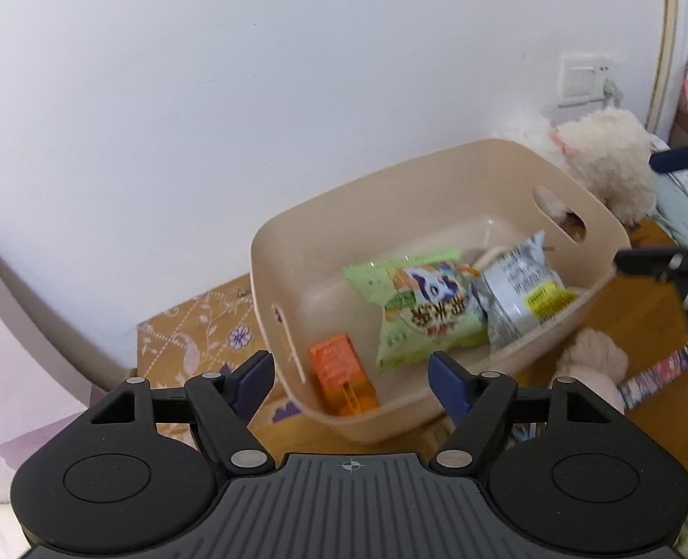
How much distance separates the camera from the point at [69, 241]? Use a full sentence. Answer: The depth of the point at [69, 241] is 31.5 cm.
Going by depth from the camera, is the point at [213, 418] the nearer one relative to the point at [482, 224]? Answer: yes
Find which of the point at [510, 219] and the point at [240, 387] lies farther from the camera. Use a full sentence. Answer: From the camera's viewpoint, the farther of the point at [510, 219] and the point at [240, 387] is the point at [510, 219].
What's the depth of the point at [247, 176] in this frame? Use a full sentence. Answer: The point at [247, 176] appears at a camera distance of 36.0 cm.
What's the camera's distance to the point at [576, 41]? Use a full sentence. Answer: The point at [576, 41] has a depth from the camera of 33.7 cm.
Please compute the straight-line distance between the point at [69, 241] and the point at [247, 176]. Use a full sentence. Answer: Between the point at [69, 241] and the point at [247, 176], the distance is 23.5 cm.
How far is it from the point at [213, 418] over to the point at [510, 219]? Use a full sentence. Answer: The segment joining the point at [213, 418] and the point at [510, 219] has a length of 37.1 cm.
